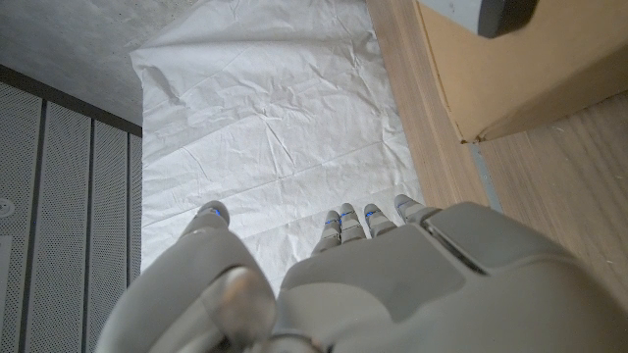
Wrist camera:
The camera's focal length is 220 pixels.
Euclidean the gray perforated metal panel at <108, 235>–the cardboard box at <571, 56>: 166.3 centimeters
